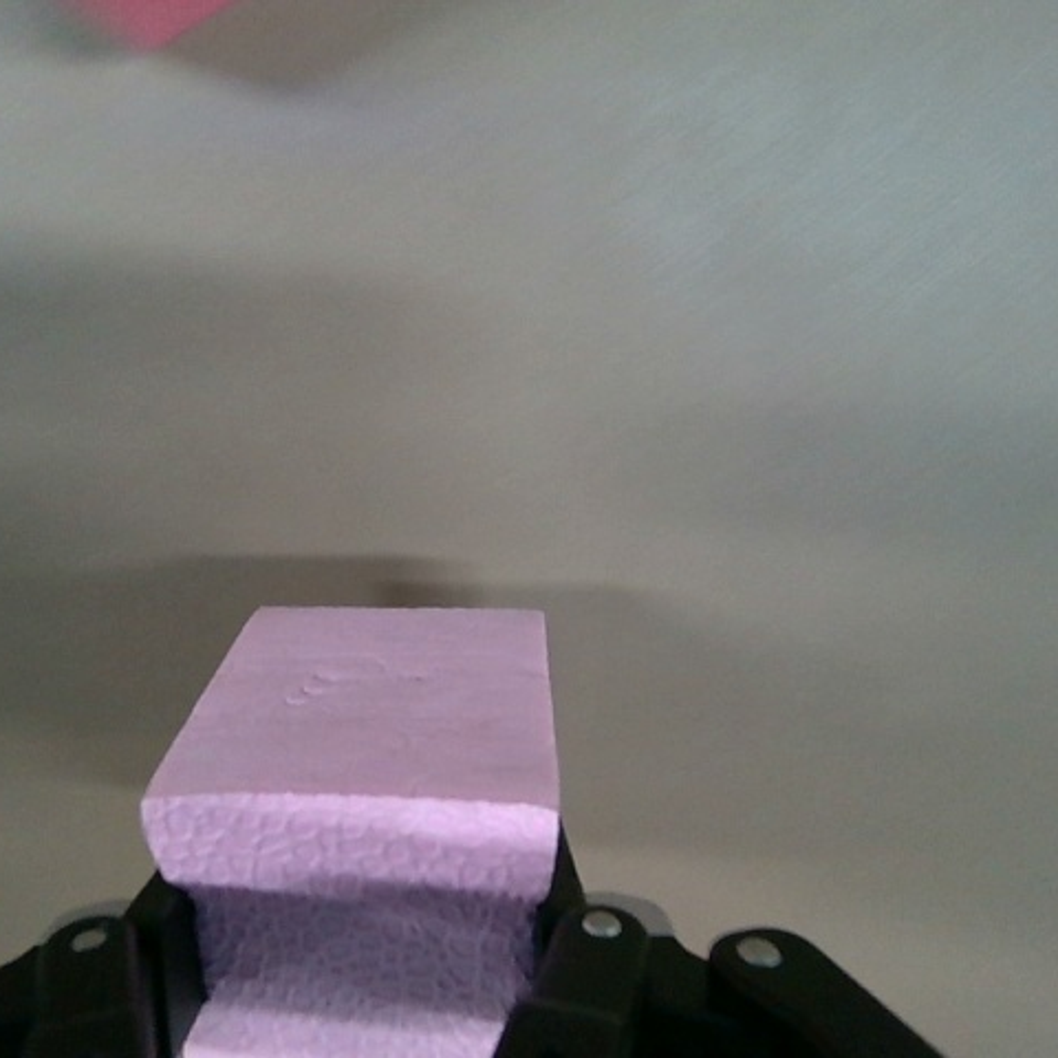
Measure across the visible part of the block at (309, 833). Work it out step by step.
True size ≈ 5.8 cm
Edge pixels: (146, 833), (558, 833)
Apparent size = 558 - 146 = 412 px
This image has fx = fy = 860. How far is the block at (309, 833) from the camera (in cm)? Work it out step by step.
Depth = focal length × true size / apparent size = 860 × 5.8 / 412 = 12.1 cm
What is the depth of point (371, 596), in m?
0.22
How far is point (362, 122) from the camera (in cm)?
18.6
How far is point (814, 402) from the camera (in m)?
0.20
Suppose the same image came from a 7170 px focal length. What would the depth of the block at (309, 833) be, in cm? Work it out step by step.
Depth = focal length × true size / apparent size = 7170 × 5.8 / 412 = 100.9 cm
